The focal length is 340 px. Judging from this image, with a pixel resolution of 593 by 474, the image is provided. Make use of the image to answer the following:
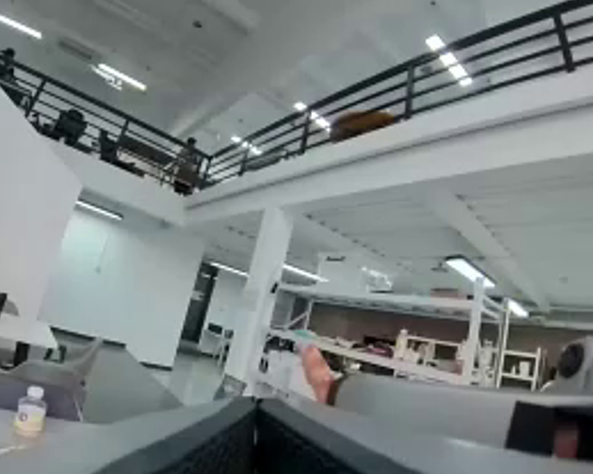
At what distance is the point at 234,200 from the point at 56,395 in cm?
339.6

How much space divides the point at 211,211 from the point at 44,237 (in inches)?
88.14

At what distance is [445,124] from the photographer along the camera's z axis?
2208mm

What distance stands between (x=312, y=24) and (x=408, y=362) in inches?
182.79

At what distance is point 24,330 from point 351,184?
8.597 ft

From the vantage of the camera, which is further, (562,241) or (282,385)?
(562,241)

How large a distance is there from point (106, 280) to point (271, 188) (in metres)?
3.62

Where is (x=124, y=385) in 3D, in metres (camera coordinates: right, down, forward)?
(-2.158, 1.921, 3.888)

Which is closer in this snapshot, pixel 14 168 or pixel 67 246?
pixel 14 168

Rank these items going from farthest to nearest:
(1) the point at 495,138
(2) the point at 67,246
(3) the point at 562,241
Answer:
(2) the point at 67,246 > (3) the point at 562,241 > (1) the point at 495,138

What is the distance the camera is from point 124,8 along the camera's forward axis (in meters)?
5.07

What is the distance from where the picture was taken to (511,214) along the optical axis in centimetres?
321.7

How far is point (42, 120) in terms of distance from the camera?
4506 millimetres

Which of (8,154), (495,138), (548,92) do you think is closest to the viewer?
(548,92)

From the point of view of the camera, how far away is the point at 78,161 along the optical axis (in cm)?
417.1

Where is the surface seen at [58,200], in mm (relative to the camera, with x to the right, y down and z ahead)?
(-2301, -359, 2894)

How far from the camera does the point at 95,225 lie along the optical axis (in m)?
5.29

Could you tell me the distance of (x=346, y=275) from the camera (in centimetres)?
274.1

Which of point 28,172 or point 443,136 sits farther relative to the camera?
point 28,172

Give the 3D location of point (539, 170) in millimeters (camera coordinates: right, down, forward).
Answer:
(1457, -391, 1860)

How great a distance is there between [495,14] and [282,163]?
8.156 ft

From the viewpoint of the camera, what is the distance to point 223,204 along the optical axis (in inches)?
173.63

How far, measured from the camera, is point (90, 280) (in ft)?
17.07
